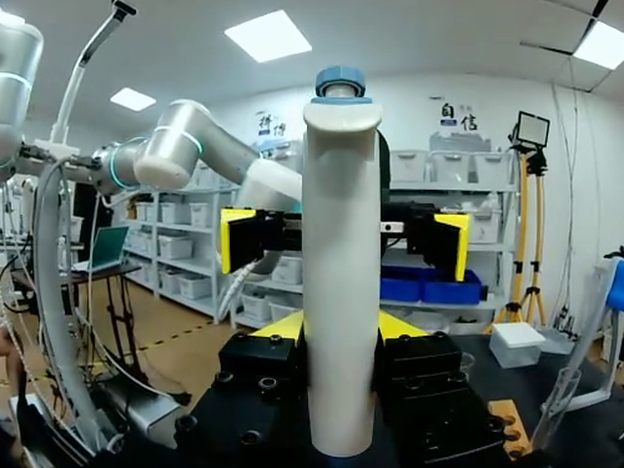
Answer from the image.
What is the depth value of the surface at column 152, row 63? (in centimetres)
The depth is 200.9 centimetres.
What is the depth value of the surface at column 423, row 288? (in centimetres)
The depth is 168.2 centimetres.
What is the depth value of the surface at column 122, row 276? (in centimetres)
The depth is 127.0 centimetres.
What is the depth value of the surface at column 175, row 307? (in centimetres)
The depth is 276.1 centimetres.
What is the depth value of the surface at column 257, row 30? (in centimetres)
The depth is 167.7 centimetres.
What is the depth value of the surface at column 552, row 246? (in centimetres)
The depth is 165.6 centimetres.
